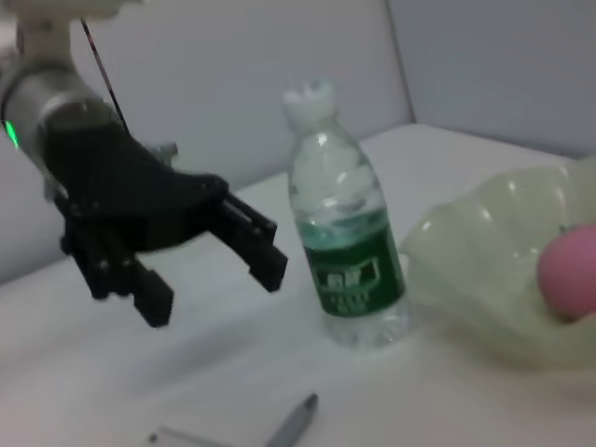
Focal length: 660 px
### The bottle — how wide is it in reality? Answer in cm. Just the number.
5.7

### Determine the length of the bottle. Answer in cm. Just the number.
17.8

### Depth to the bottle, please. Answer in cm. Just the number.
41.3

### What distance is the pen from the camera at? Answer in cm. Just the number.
38.2

